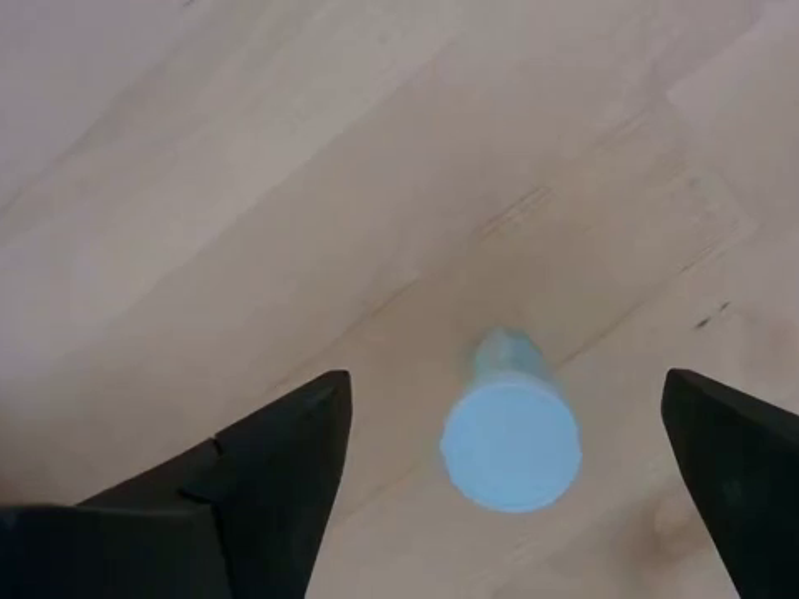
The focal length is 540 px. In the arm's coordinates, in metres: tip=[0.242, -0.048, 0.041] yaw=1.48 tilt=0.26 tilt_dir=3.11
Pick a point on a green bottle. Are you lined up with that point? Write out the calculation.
Green bottle: pixel (511, 436)
Where the gripper would land: (503, 398)
Offset right in the image ≈ 0.000 m
Offset up in the image ≈ -0.005 m
Image right, in the arm's axes = (cos(yaw), sin(yaw)) = (cos(1.48), sin(1.48)) = (0.091, 0.996)
Image up, in the arm's axes = (-sin(yaw), cos(yaw)) = (-0.996, 0.091)
Move = offset right × image right + offset up × image up = 0.000 × (0.091, 0.996) + (-0.005) × (-0.996, 0.091) = (0.005, 0.000) m
New position = tip + move = (0.242, -0.048) + (0.005, 0.000) = (0.247, -0.048) m
Length of the move = √(0.005² + 0.000²) = 0.005 m
Lined up (within 0.02 m)? 0.005 < 0.02, so yes
